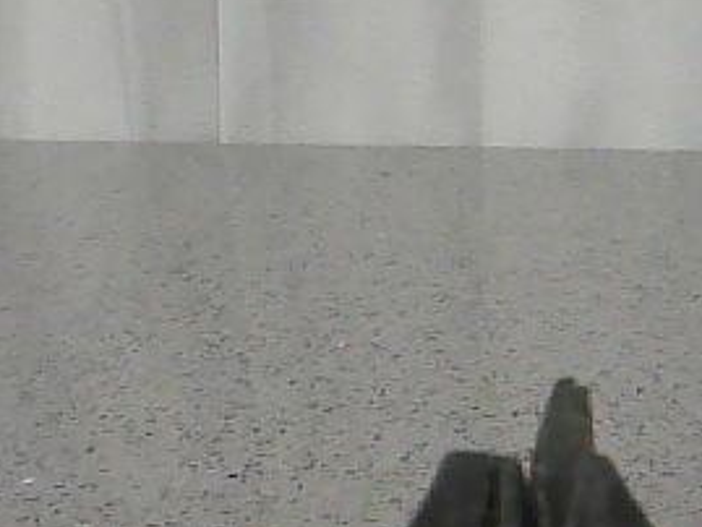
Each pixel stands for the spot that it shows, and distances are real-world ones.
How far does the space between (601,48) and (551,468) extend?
623mm

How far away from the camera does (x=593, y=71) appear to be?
0.722m

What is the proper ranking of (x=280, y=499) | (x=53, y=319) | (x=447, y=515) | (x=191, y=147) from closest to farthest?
(x=447, y=515) < (x=280, y=499) < (x=53, y=319) < (x=191, y=147)

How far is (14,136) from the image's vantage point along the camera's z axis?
0.804 m

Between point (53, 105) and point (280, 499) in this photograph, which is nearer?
point (280, 499)

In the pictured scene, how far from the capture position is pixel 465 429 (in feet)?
1.290

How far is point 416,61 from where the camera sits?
2.429 ft

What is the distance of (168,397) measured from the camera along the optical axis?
428mm

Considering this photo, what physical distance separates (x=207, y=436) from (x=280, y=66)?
1.292 feet

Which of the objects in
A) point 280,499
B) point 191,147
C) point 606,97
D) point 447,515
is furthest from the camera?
point 191,147

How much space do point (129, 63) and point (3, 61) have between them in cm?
7.3

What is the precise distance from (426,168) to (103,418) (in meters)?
0.336

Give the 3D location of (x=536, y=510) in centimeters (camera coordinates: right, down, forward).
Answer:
(1.8, 2.4, 12.1)

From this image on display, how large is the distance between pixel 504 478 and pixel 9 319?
0.416 metres

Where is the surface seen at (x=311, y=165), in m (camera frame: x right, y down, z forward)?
(-0.022, -0.055, 0.731)

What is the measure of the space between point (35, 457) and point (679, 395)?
0.649ft

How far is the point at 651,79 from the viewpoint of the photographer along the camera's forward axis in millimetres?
717

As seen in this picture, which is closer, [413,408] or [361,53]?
[413,408]

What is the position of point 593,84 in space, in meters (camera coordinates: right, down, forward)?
(0.139, -0.103, 0.725)

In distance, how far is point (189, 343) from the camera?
1.562ft

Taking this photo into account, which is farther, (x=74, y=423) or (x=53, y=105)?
(x=53, y=105)

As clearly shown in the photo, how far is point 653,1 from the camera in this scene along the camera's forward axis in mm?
700

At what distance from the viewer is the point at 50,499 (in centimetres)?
36.7
